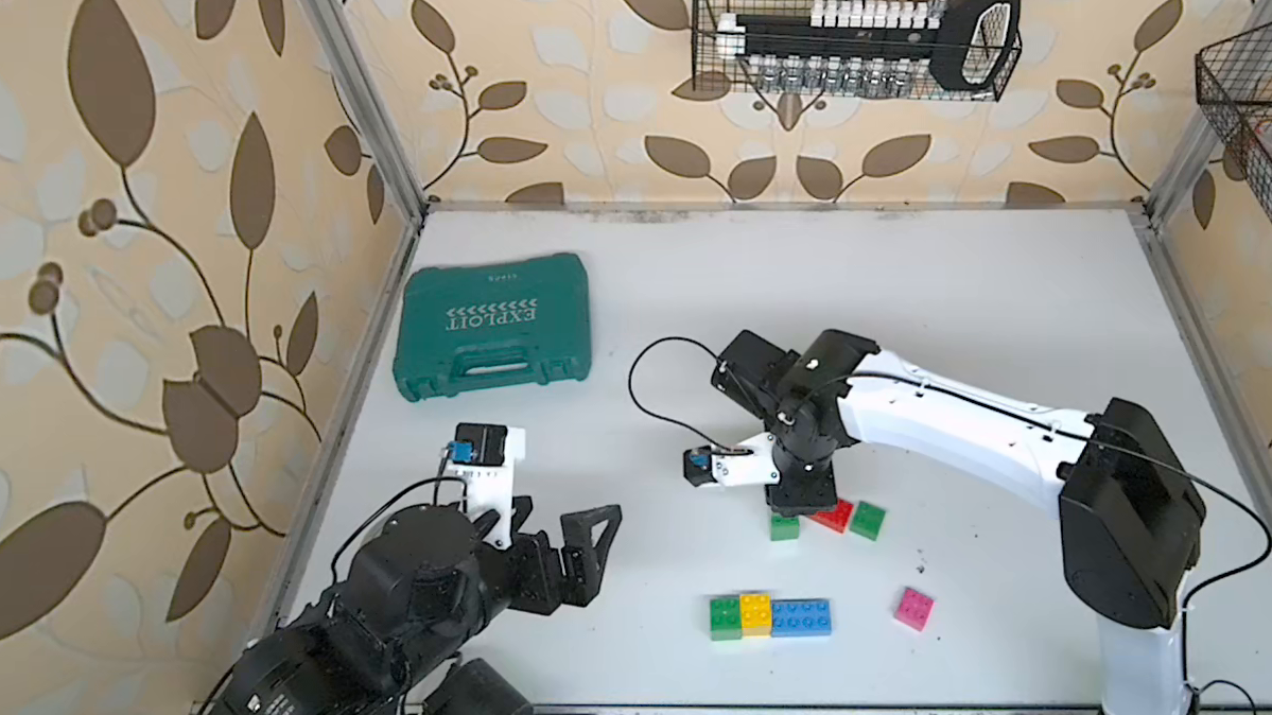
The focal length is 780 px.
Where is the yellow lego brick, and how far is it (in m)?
(756, 608), 0.813 m
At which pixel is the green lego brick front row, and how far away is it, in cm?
(725, 613), 81.3 cm
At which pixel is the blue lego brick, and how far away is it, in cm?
(787, 616), 82.7 cm
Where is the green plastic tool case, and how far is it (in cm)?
(527, 321), 103.4 cm
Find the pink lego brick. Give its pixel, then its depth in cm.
(913, 609), 83.2 cm
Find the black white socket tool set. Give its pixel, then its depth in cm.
(963, 38), 84.8 cm
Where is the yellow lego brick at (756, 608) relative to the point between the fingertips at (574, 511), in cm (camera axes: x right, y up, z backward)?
16.3, -13.8, -12.8
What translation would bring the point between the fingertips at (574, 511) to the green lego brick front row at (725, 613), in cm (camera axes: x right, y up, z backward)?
13.0, -14.3, -12.9
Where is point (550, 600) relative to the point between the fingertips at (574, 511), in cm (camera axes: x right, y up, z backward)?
0.4, -3.5, 10.6
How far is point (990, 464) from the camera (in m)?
0.538
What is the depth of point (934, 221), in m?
1.213
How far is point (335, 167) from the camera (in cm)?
105.9
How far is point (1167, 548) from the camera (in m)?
0.507
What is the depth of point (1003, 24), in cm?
84.0
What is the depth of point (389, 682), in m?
0.474
